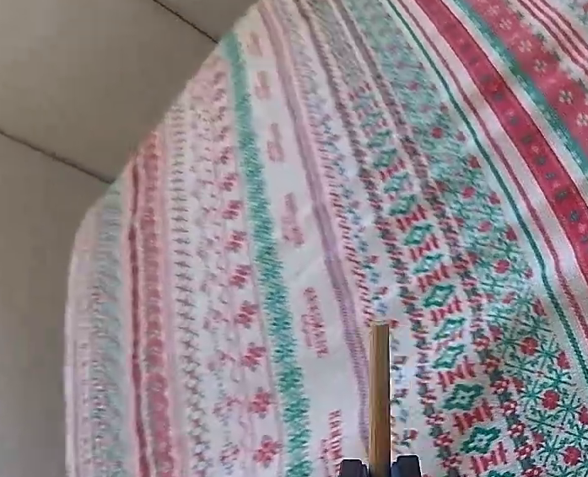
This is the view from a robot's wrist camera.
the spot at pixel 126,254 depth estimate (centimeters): 49.2
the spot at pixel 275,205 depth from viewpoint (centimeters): 34.9
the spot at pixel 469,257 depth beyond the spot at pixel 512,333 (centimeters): 3.5
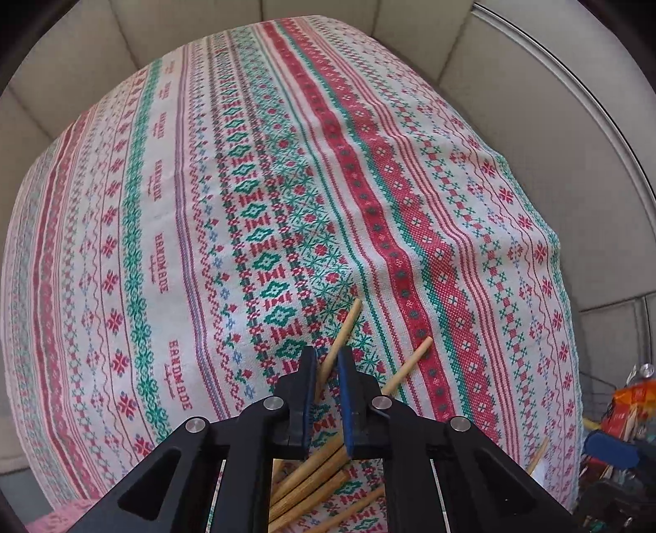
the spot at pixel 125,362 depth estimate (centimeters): 11.7
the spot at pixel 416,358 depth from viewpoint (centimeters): 12.7
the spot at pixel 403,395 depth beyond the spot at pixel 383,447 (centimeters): 6.2
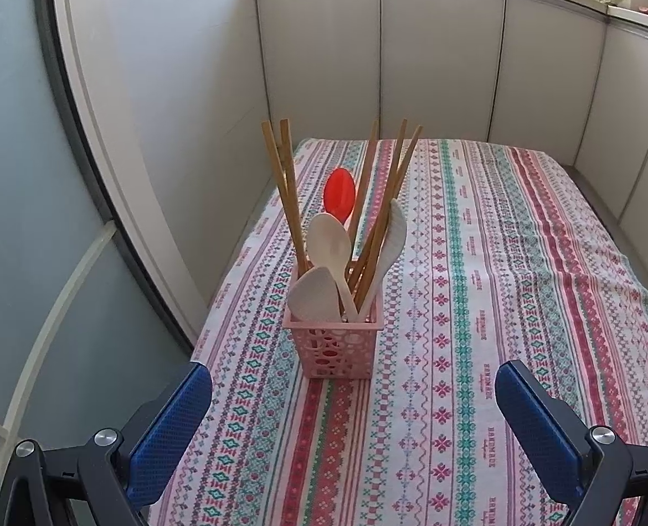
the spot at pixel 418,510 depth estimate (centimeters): 23.0
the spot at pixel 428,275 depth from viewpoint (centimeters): 42.0
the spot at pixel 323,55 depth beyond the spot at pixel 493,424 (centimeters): 71.8
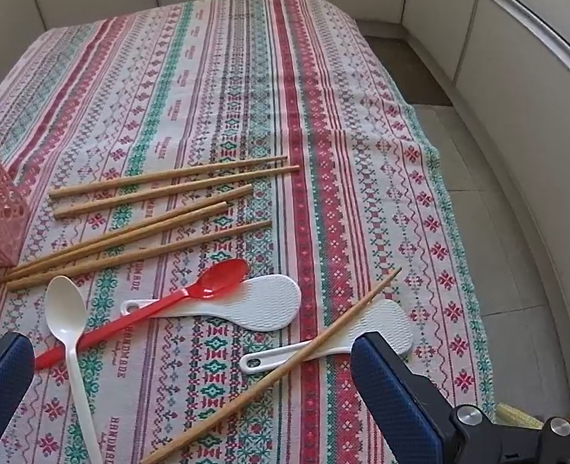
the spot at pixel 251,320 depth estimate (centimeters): 27.9
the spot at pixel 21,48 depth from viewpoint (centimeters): 82.3
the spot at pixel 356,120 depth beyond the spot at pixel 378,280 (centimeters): 11.8
